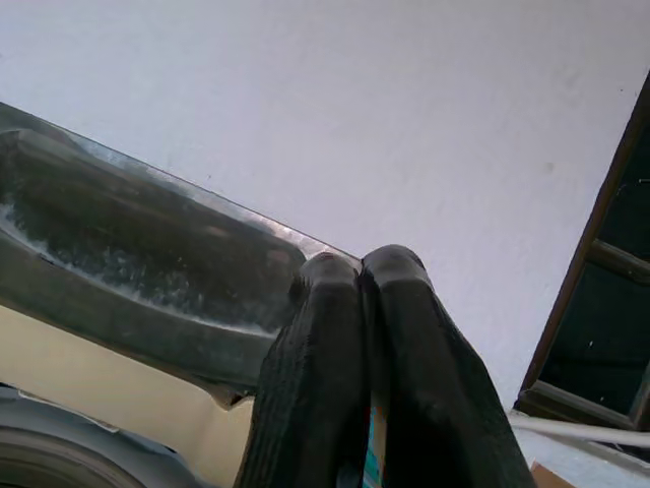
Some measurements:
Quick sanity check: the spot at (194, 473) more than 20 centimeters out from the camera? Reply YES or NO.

YES

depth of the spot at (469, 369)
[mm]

About 63 millimeters.

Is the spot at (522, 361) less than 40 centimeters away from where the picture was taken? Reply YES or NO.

NO

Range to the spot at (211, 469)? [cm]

The camera is 39.2 centimeters from the spot at (211, 469).

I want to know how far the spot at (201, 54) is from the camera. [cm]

57.9 centimeters or so.

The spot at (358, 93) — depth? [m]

Roughly 0.616 meters.

